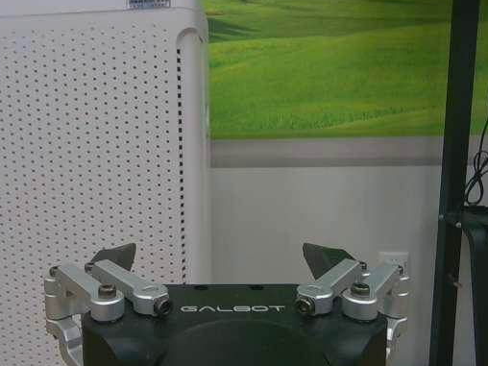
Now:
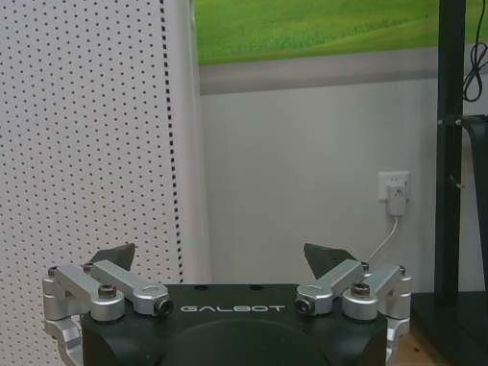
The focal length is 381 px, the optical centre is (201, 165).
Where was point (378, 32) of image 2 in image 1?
[386, 118]
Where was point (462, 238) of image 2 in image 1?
[457, 317]
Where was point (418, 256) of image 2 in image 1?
[413, 331]
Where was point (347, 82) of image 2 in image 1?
[353, 164]
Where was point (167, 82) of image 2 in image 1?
[183, 216]
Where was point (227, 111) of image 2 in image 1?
[235, 185]
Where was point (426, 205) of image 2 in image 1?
[423, 284]
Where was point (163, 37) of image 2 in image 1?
[181, 175]
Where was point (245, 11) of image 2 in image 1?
[257, 90]
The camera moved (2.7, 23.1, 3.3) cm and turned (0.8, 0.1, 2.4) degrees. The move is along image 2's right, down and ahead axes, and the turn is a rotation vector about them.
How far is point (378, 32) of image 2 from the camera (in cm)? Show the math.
Same point in image 1: (386, 118)
Lens distortion: small
Corrected for the turn = (386, 118) rotated by (-0.8, -0.1, -2.4) degrees = (383, 116)
Parallax in y = 116 - 32 = 84 px
Pixels from centre = 116 - 165 = -49 px
Depth = (focal length * move down - pixels from centre * move ahead) / parallax = (381 * 23.1 - (-49) * 3.3) / 84 = (8801.1 - (-161.7)) / 84 = 8962.8 / 84 = 106.7 cm
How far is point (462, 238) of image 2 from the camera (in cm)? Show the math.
Same point in image 1: (457, 317)
Lens distortion: small
Corrected for the turn = (457, 317) rotated by (-0.8, -0.1, -2.4) degrees = (464, 312)
Parallax in y = 312 - 238 = 74 px
Pixels from centre = 312 - 165 = 147 px
Depth = (focal length * move down - pixels from centre * move ahead) / parallax = (381 * 23.1 - 147 * 3.3) / 74 = (8801.1 - 485.1) / 74 = 8316 / 74 = 112.4 cm
